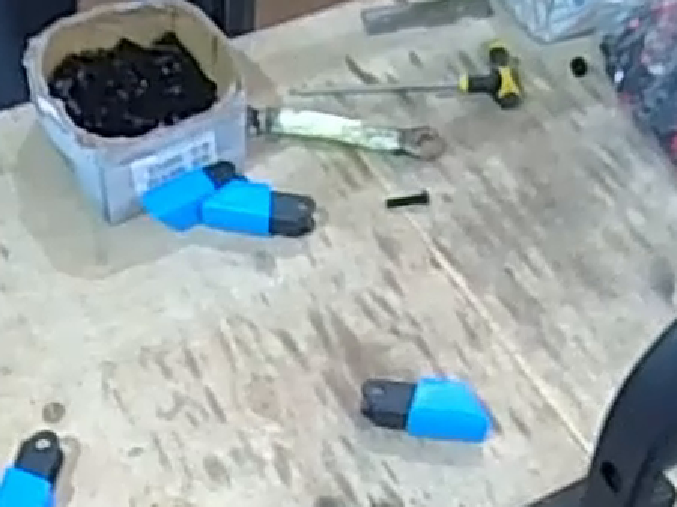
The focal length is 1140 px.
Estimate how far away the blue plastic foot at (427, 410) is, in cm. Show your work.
Opposite edges: (360, 405), (493, 415)
Actual size across the line of sight ~ 9.3 cm
Size in the image = sqrt((493 - 360)**2 + (415 - 405)**2) = 133 px
Distance from the camera = focal length * actual size / size in the image = 1140 * 9.3 / 133 = 79.7 cm
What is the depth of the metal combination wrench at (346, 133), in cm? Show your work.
Opposite edges: (248, 117), (444, 146)
Actual size across the line of sight ~ 16.7 cm
Size in the image = sqrt((444 - 248)**2 + (146 - 117)**2) = 198 px
Distance from the camera = focal length * actual size / size in the image = 1140 * 16.7 / 198 = 96.2 cm
